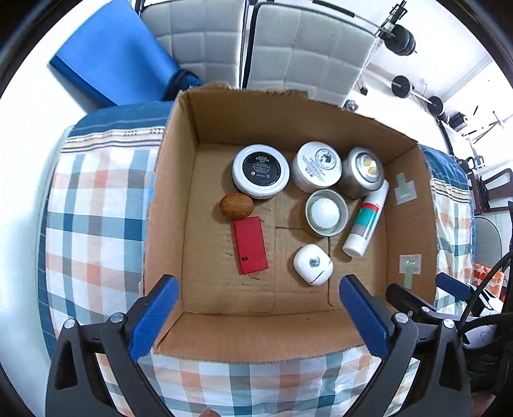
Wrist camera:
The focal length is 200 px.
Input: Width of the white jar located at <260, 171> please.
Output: 72 millimetres
